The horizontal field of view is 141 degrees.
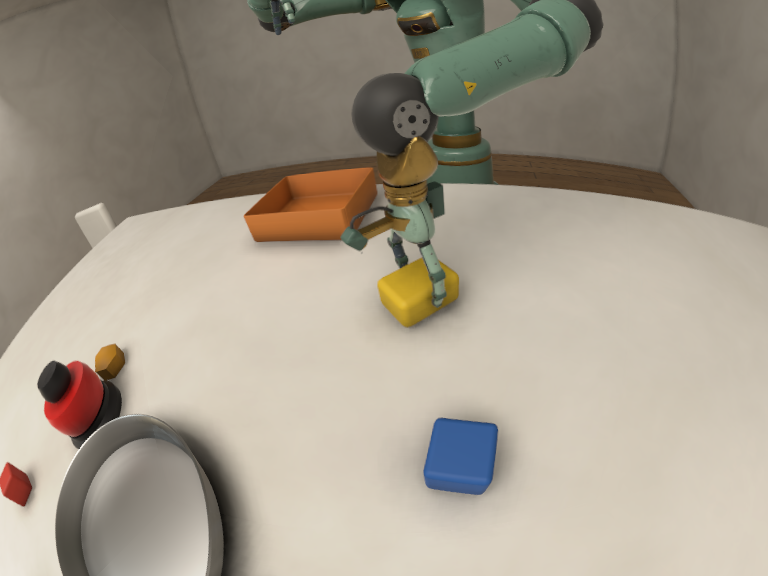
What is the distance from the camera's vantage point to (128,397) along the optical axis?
293 mm

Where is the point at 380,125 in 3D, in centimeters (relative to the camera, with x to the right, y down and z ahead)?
(-0.2, -11.2, 19.6)

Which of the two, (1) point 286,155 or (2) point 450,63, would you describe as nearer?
(2) point 450,63

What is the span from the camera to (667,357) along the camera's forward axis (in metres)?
0.224

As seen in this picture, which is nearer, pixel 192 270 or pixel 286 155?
pixel 192 270

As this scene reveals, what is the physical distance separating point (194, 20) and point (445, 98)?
412.2cm

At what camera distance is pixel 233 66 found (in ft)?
8.360

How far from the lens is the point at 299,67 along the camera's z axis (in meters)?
2.483

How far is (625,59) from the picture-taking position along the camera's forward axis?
159.3 centimetres

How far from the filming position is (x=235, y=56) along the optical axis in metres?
2.460

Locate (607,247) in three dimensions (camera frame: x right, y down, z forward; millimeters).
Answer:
(316, -57, 362)

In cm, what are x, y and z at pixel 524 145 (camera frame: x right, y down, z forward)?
(130.9, -132.7, 250.7)

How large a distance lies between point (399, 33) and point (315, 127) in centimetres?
130.9

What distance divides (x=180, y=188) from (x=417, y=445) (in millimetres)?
3921

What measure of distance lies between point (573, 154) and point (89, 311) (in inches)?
132.52

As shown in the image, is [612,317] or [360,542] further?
[612,317]

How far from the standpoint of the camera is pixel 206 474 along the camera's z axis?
0.220 meters

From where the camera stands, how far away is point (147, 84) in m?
2.202

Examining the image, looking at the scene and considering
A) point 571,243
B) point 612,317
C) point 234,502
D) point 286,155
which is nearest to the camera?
point 234,502

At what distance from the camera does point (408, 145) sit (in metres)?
0.207

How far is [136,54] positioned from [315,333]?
12.976 feet

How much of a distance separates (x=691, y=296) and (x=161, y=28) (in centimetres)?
459.5

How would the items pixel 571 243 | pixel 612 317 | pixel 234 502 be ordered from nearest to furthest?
pixel 234 502 → pixel 612 317 → pixel 571 243
